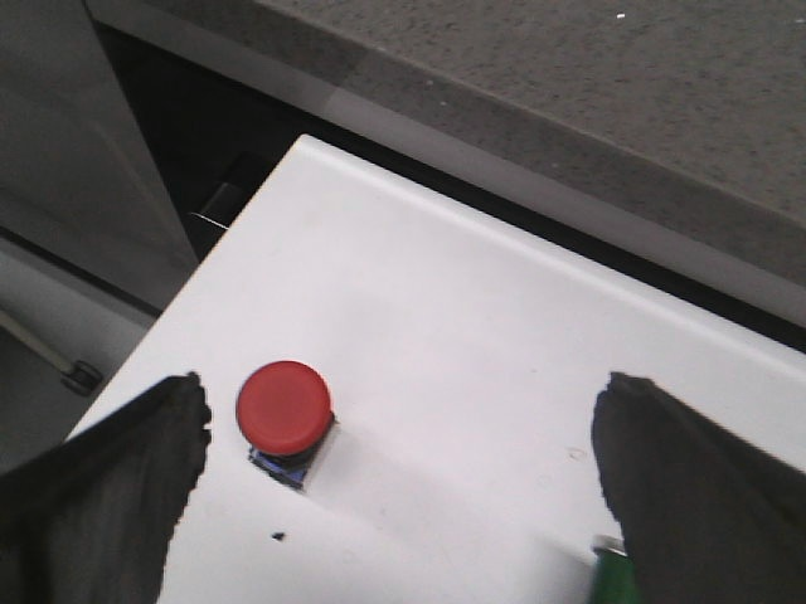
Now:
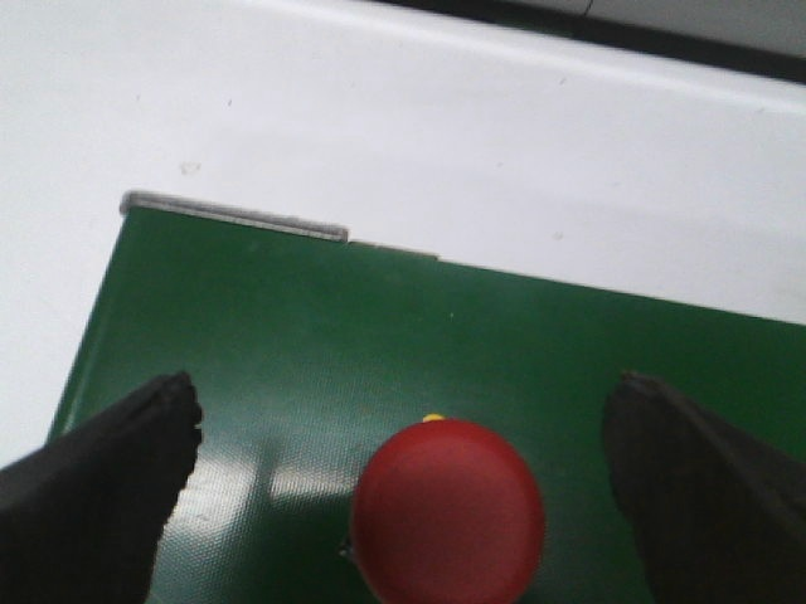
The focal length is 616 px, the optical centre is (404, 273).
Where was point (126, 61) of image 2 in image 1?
[537, 321]
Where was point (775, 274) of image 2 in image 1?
out of view
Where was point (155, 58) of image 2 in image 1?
[561, 324]
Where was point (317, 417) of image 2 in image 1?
out of view
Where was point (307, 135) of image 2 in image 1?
hidden
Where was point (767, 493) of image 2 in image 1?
on the gripper
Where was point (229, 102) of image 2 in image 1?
hidden
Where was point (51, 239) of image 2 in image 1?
[461, 482]
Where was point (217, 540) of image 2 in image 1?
out of view
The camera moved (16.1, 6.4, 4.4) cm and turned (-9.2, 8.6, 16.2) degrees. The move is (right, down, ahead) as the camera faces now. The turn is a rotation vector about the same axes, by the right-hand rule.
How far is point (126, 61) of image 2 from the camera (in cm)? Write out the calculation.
Same point in image 1: (537, 321)
Lens distortion: small
Corrected for the turn = (537, 321) rotated by (9.2, -8.6, -16.2) degrees = (438, 197)
Shift in x = 438 − 126 = 312 px
Pixels from centre = 438 − 404 = 34 px
Depth = (focal length × move right − pixels from centre × move ahead) / shift = (616 × 16.1 − 34 × 4.4) / 312 = (9917.6 − 149.6) / 312 = 9768 / 312 = 31.3 cm
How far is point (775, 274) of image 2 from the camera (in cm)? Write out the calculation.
Same point in image 1: out of view, so can't triangulate
Depth by eye ≈ 30.3 cm
